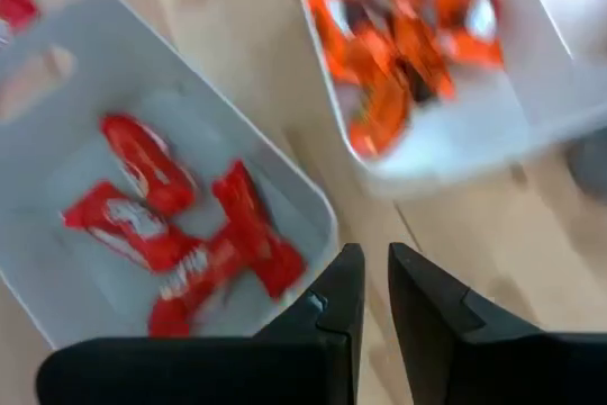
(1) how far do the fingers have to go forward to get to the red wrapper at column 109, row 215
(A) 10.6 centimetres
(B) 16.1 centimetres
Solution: (A) 10.6 centimetres
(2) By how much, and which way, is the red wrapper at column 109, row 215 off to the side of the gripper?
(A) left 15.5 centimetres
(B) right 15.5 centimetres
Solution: (A) left 15.5 centimetres
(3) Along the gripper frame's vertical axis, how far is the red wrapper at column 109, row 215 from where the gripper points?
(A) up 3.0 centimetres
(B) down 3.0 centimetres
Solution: (B) down 3.0 centimetres
